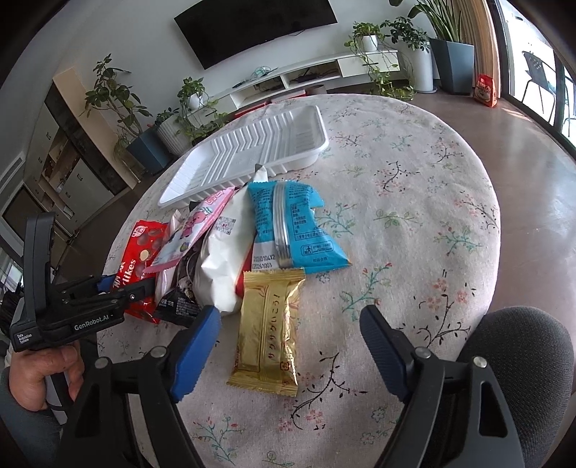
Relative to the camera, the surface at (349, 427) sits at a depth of 3.8 in.
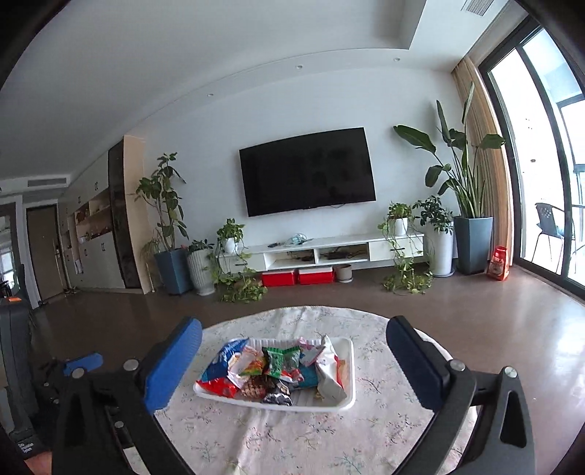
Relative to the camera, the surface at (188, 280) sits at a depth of 98.0 in.
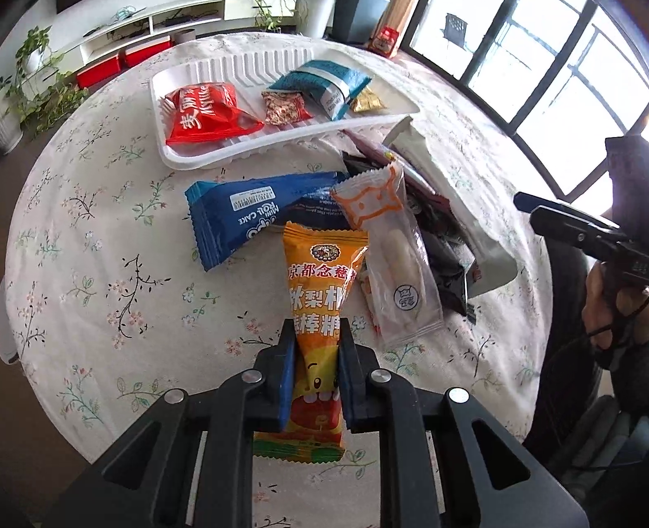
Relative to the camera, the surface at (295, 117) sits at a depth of 8.4 in.
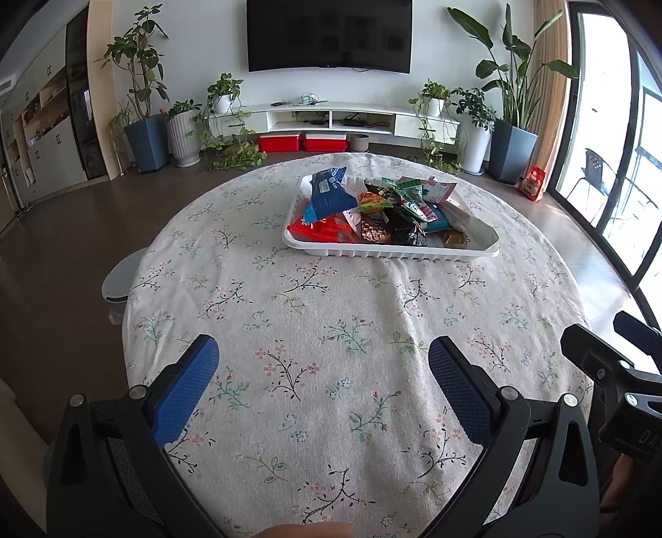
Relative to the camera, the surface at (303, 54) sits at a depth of 61.3 in.
